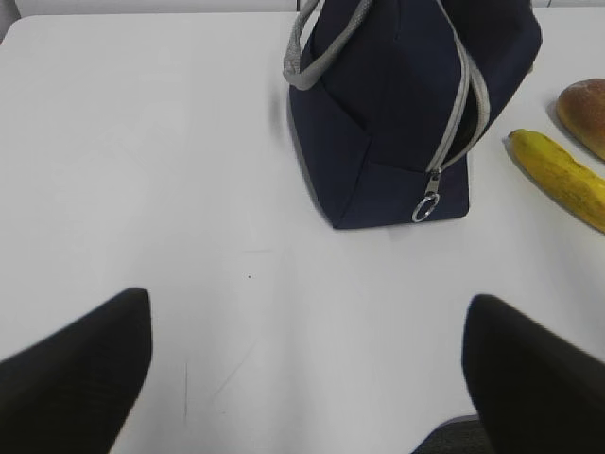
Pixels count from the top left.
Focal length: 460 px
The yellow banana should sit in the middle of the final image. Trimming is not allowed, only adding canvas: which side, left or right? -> right
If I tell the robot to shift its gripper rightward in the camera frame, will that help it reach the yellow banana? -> yes
